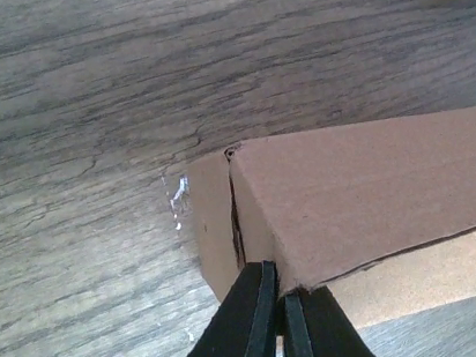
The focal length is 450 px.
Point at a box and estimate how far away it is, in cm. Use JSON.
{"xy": [422, 212], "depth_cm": 9.5}
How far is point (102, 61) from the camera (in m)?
0.195
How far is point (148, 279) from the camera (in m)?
0.191
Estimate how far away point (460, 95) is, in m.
0.246
